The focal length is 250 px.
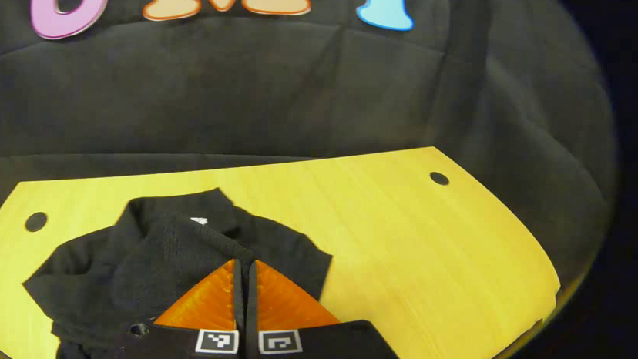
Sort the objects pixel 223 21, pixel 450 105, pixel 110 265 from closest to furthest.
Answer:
pixel 110 265 < pixel 223 21 < pixel 450 105

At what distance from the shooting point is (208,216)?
0.303 metres

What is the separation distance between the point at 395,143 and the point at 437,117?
0.147 meters

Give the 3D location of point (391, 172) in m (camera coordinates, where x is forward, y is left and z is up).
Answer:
(0.466, -0.143, 0.012)

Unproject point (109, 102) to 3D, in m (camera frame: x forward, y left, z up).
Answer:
(0.352, 0.438, 0.187)

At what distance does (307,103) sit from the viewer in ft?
1.649

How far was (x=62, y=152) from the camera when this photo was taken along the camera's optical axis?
34.7cm

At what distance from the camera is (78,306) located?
12.6cm

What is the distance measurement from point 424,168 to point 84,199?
65.0 centimetres

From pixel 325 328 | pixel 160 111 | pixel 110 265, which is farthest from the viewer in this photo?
pixel 160 111

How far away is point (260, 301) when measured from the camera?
9.8 centimetres

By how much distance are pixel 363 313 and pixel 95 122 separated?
0.640m

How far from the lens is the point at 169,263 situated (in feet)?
0.708

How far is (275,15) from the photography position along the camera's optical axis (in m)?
0.364

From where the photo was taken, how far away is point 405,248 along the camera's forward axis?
313 mm

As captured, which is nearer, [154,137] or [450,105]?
[154,137]

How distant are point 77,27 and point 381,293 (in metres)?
0.768

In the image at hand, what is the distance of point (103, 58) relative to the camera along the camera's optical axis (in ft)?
0.962

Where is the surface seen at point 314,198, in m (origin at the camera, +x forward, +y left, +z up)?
(0.375, 0.006, -0.033)

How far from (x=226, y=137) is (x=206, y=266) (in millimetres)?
364

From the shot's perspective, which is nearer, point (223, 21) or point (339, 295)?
point (339, 295)

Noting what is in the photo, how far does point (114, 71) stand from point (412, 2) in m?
0.694

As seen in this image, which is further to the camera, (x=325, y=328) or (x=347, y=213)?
(x=347, y=213)
